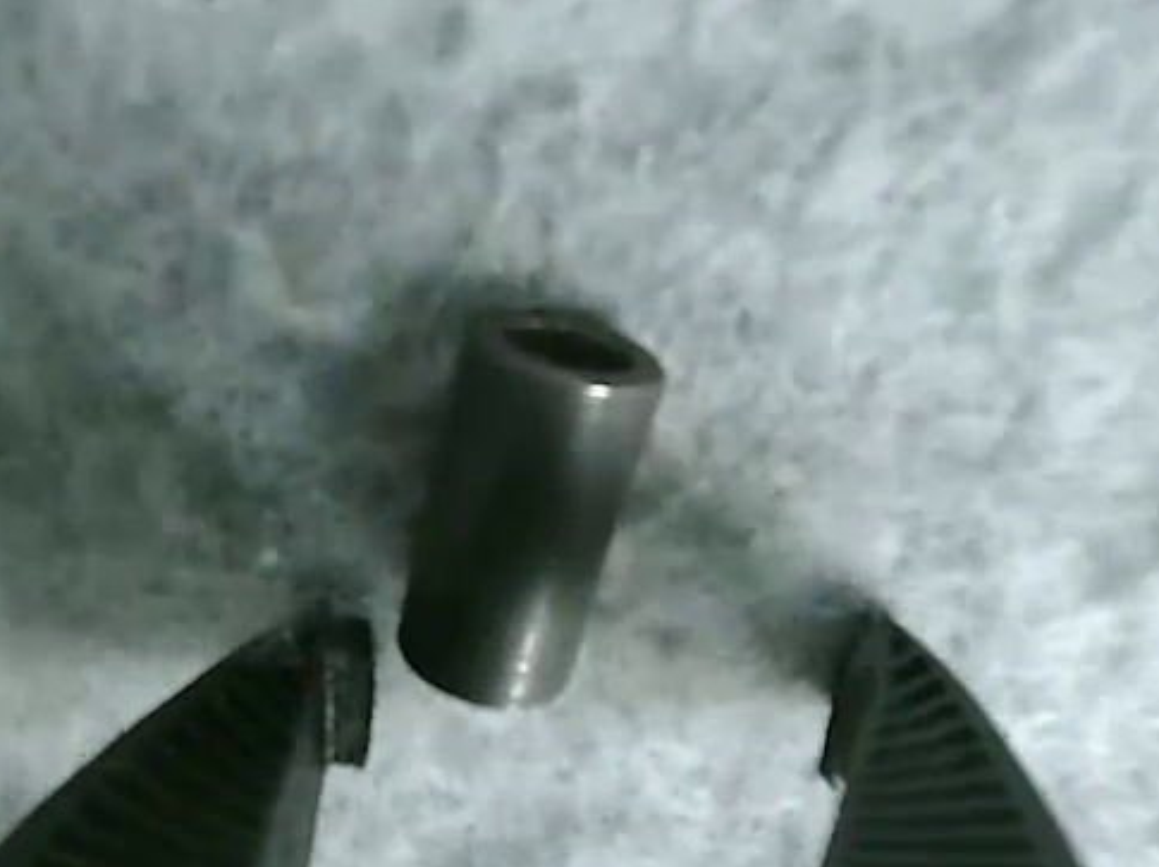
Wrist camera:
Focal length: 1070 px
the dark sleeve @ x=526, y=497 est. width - 19 mm
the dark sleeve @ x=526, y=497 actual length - 43 mm
